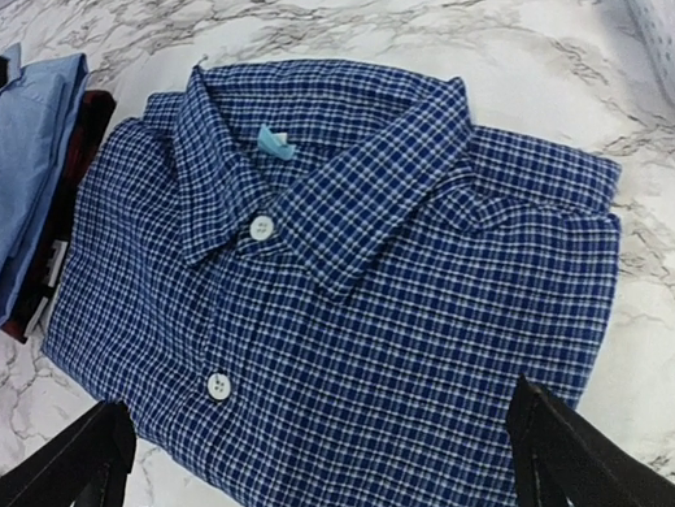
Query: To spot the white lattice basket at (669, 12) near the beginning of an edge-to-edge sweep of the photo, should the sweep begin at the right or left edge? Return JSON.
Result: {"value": "right"}
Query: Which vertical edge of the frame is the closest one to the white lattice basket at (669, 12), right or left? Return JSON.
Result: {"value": "right"}
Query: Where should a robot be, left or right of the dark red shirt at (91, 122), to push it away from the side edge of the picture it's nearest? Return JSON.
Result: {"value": "left"}
